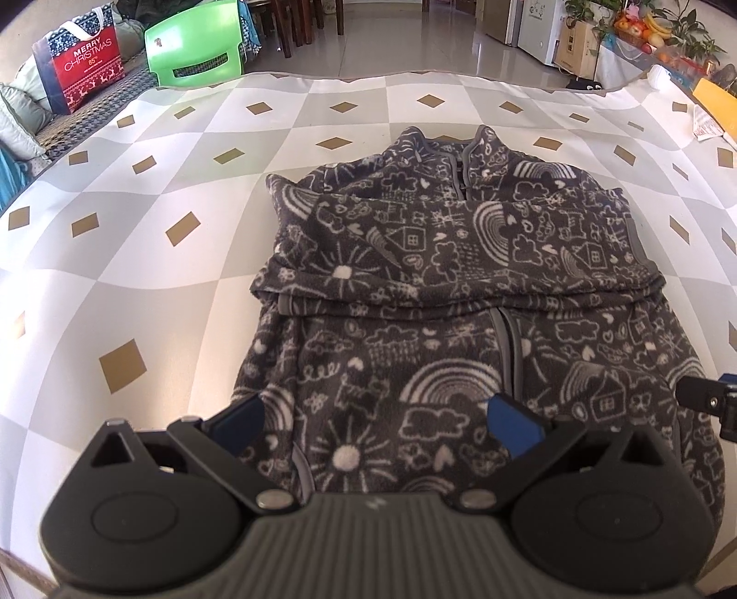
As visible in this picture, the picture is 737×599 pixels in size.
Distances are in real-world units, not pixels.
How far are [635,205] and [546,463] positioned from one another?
0.46 m

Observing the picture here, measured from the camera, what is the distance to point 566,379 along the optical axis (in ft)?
0.68

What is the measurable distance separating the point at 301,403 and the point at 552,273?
226mm

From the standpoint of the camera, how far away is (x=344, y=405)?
0.20 meters

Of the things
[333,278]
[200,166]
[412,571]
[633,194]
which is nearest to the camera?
[412,571]

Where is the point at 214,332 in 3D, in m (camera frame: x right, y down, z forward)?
(-0.136, 0.013, 0.267)

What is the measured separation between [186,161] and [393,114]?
0.37 metres

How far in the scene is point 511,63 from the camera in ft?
5.39

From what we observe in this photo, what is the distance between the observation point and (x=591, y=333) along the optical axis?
0.24 m

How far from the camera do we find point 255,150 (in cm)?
47.2

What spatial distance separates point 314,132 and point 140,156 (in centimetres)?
33.1

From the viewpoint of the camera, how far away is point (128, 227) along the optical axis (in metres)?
0.36

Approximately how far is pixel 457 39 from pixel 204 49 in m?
2.27

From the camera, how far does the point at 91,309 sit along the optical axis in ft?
0.88

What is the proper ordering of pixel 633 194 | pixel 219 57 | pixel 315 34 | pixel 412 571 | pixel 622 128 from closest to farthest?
pixel 412 571 < pixel 633 194 < pixel 622 128 < pixel 219 57 < pixel 315 34

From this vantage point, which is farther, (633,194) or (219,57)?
(219,57)

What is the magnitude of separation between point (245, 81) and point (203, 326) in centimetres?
66.4

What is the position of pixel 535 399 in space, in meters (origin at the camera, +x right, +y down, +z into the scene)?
(0.108, 0.056, 0.210)

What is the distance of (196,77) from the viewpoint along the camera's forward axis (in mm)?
668

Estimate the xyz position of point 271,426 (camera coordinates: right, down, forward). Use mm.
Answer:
(-67, 71, 208)

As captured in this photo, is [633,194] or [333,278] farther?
[633,194]

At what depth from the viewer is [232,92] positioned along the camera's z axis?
582 mm

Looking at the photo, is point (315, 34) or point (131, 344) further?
point (315, 34)
